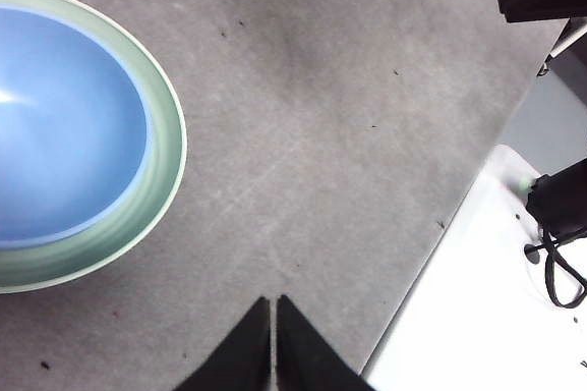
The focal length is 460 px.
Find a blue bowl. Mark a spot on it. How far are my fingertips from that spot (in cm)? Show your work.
Where the fingertips would meet: at (277, 310), depth ≈ 12.3 cm
Blue bowl: at (46, 119), depth ≈ 28.5 cm
Forward = object depth - fingertip depth = 28.5 - 12.3 = 16.2 cm
Right of the fingertips ≈ -14.1 cm
Down from the fingertips ≈ -7.8 cm
Distance = √(forward² + right² + down²) = √(16.2² + (-14.1)² + (-7.8)²) = 22.8 cm
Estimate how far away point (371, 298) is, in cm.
35.2
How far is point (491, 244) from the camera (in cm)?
43.1
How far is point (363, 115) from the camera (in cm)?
42.6
